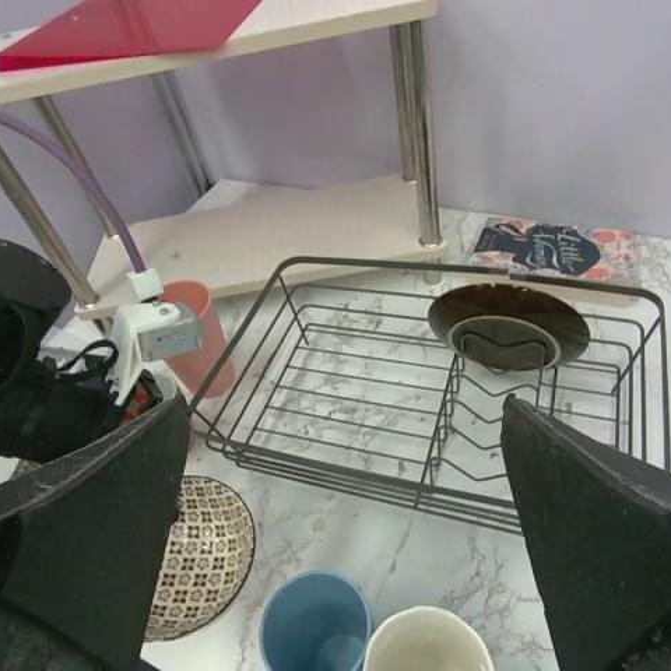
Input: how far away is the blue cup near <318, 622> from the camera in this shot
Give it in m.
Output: Looks like 0.435 m.
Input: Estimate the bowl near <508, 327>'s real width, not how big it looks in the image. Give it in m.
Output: It's about 0.147 m across.
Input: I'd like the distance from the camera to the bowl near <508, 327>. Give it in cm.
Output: Roughly 51.6 cm.
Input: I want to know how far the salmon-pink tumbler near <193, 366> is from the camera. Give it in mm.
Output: Somewhere near 612 mm.
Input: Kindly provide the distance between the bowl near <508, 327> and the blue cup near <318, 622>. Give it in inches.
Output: Close to 12.0 in.
